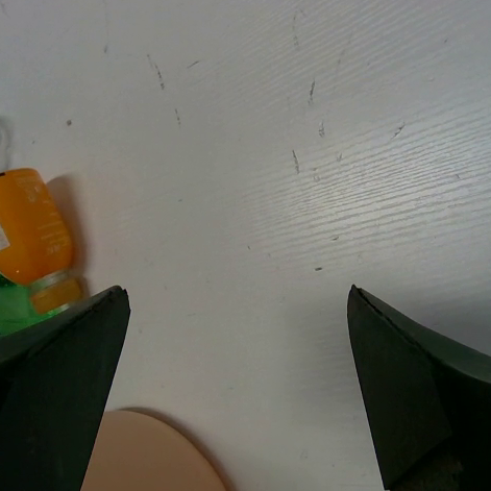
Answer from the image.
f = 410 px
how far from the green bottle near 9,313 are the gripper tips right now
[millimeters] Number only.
308
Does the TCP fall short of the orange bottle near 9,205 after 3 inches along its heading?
yes
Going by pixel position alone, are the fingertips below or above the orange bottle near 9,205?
below
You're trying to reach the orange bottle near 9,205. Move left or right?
left
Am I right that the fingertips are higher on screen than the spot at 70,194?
no
